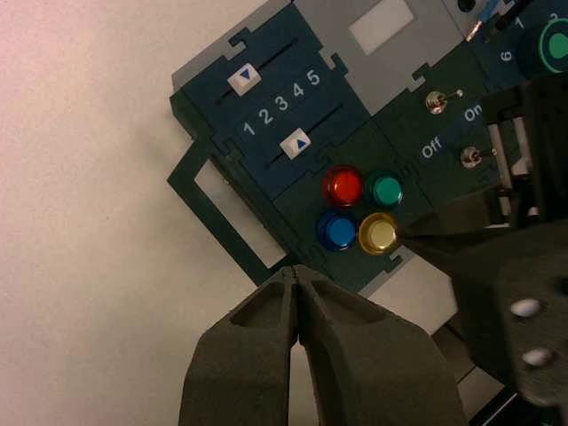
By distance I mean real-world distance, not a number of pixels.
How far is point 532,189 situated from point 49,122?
346mm

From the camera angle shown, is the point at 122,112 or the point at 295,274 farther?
the point at 122,112

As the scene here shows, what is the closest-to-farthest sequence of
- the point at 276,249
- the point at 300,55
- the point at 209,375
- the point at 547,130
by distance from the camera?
the point at 209,375
the point at 547,130
the point at 300,55
the point at 276,249

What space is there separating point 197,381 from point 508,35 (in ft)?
1.152

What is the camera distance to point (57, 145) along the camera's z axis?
315mm

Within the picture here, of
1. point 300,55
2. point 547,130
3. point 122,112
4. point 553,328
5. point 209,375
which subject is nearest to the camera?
point 209,375

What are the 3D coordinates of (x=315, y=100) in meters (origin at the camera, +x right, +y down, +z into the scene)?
(0.022, -0.080, 0.277)

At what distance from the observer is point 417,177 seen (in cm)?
30.3

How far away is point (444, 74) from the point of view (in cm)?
30.0

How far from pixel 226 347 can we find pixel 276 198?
0.660 ft

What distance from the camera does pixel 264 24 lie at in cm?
26.3

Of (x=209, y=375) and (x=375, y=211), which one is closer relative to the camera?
(x=209, y=375)

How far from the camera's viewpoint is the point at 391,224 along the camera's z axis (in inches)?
11.66

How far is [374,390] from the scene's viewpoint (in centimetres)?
7.0

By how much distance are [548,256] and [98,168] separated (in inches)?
12.63

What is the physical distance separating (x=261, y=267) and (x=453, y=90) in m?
0.201

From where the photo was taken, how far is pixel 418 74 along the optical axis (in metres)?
0.295

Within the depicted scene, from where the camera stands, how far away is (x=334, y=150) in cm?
28.3

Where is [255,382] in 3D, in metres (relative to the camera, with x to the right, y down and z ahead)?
(-0.005, 0.031, 0.070)

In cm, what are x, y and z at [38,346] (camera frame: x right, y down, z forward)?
(-21.6, 11.8, 32.6)

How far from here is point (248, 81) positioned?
0.819 feet

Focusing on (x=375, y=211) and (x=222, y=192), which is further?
(x=222, y=192)

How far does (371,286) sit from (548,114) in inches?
6.67
